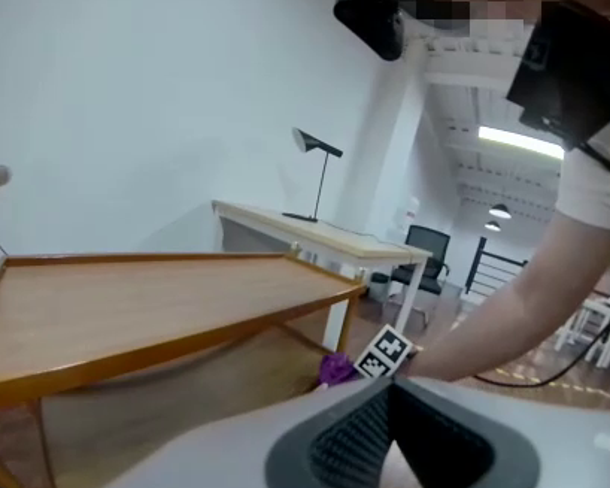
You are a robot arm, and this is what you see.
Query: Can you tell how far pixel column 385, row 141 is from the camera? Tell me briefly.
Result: Roughly 1.87 m.
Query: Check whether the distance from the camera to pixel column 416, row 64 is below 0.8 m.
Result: No.
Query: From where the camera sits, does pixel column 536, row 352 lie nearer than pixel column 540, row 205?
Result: Yes.
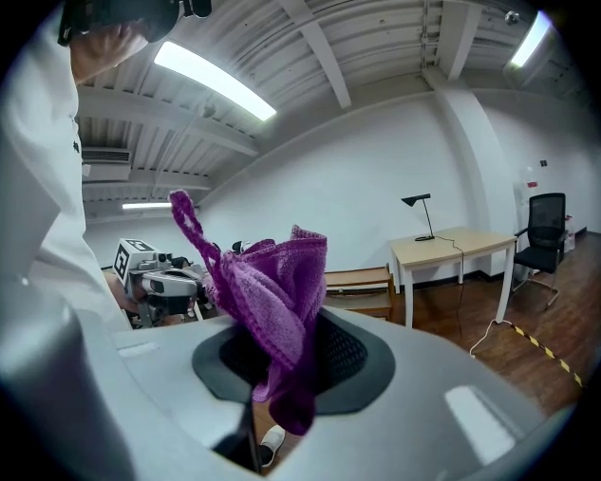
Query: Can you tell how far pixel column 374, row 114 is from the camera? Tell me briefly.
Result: Roughly 1.45 m.
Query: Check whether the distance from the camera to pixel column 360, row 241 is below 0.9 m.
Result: No.
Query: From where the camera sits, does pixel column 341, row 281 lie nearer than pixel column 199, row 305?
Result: Yes.
